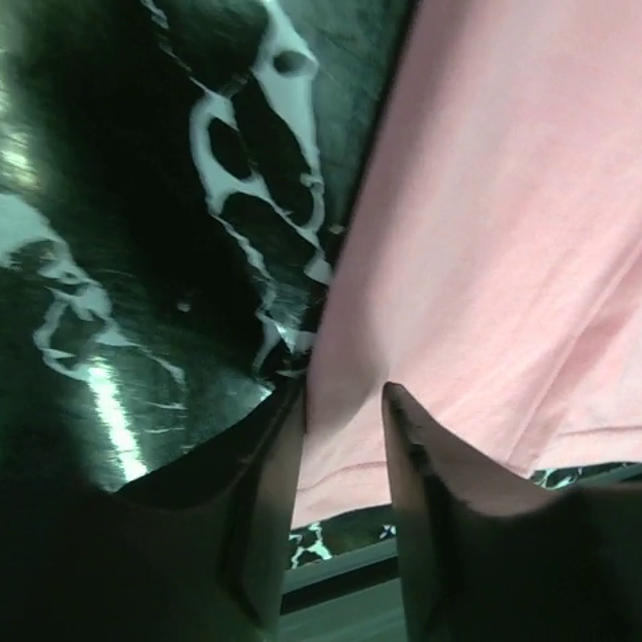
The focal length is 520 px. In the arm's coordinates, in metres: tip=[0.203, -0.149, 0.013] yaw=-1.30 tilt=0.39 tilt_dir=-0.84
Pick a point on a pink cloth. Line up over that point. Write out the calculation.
Pink cloth: at (555, 264)
Spot straight below the gripper: (339, 393)
Offset right in the picture ≈ 0.070 m
Offset up in the picture ≈ 0.026 m
Picture right, in the arm's axes = (cos(yaw), sin(yaw)) = (cos(-1.30), sin(-1.30)) = (0.267, -0.964)
Picture up, in the arm's axes = (-sin(yaw), cos(yaw)) = (0.964, 0.267)
Move = offset right · picture right + offset up · picture up = 0.070 · (0.267, -0.964) + 0.026 · (0.964, 0.267) = (0.044, -0.061) m
Goal = tip + move = (0.203, -0.149) + (0.044, -0.061) = (0.247, -0.210) m
Distance to move = √(0.044² + (-0.061)²) = 0.075 m
Already lined up (within 0.02 m)? 0.075 ≥ 0.02, so no
